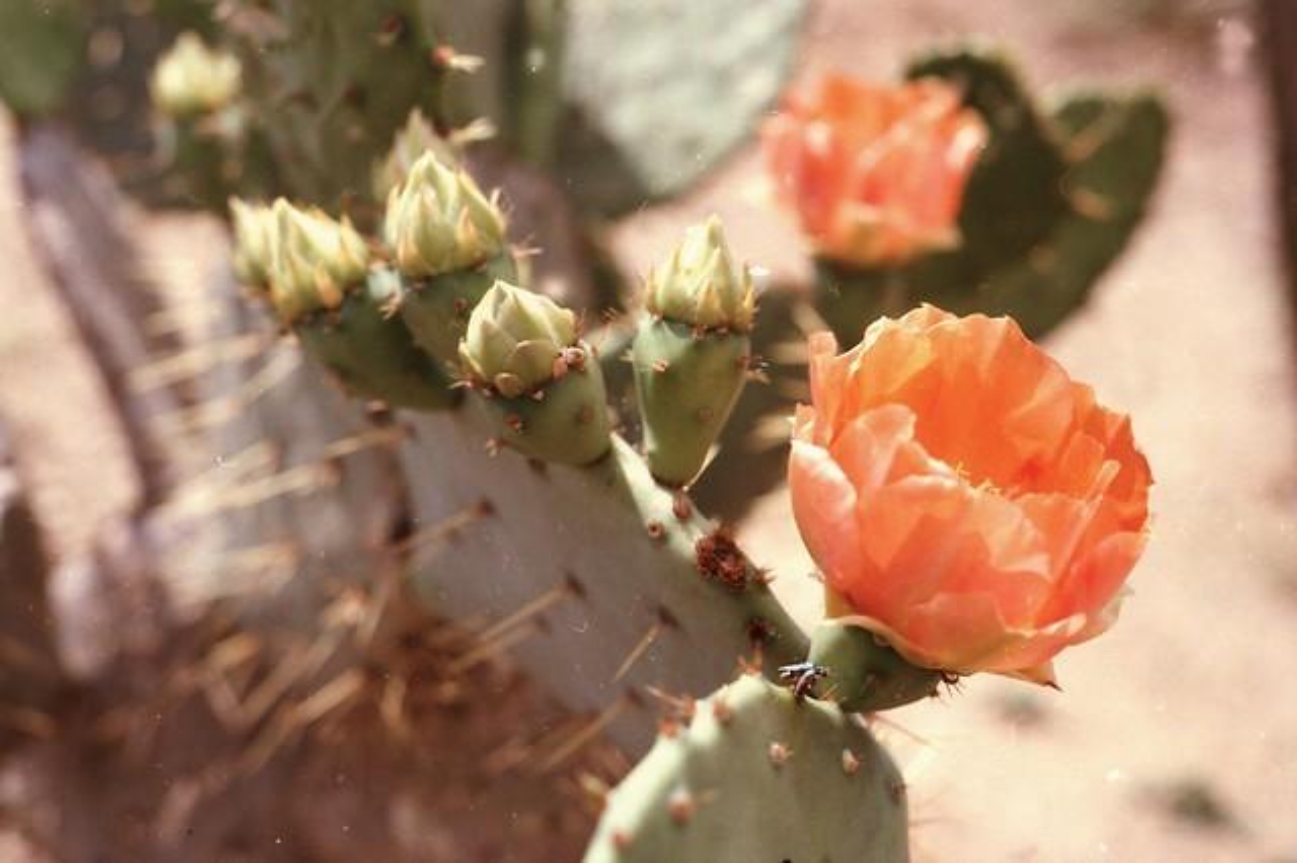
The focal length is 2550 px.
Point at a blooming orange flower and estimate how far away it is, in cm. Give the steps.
Position in the image: (967, 493)
Edge pixels: (821, 335), (1093, 635)
Span in the image = √((1093 - 821)² + (635 - 335)²) = 405 px
True span ≈ 7.1 cm
Distance from the camera = focal length × true span / span in the image = 2550 × 7.1 / 405 = 44.7 cm
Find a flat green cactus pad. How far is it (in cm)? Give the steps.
Position in the image: (588, 570)
Edge pixels: (402, 452), (799, 659)
Span in the image = √((799 - 402)² + (659 - 452)²) = 448 px
True span ≈ 9.1 cm
Distance from the camera = focal length × true span / span in the image = 2550 × 9.1 / 448 = 51.8 cm
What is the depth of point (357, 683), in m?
0.682
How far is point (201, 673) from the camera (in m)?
0.711
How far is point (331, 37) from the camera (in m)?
0.575
